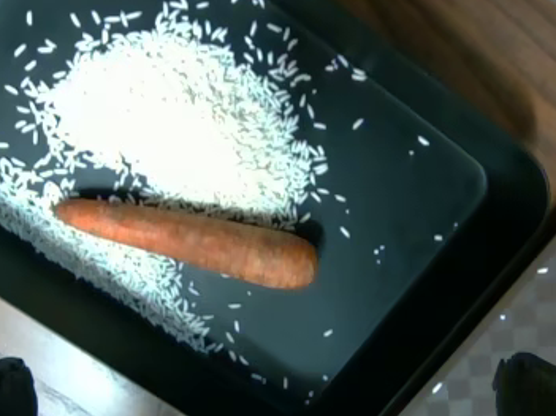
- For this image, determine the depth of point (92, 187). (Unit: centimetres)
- That's 25.2 cm.
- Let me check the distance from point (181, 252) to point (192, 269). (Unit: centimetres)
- Roughly 2.4 cm in a straight line.
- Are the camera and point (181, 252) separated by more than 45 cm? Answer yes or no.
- no
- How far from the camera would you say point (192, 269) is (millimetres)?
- Roughly 263 mm.
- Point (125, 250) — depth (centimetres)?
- I'd estimate 26.0 cm.
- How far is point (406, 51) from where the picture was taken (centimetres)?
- I'd say 24.9 cm.
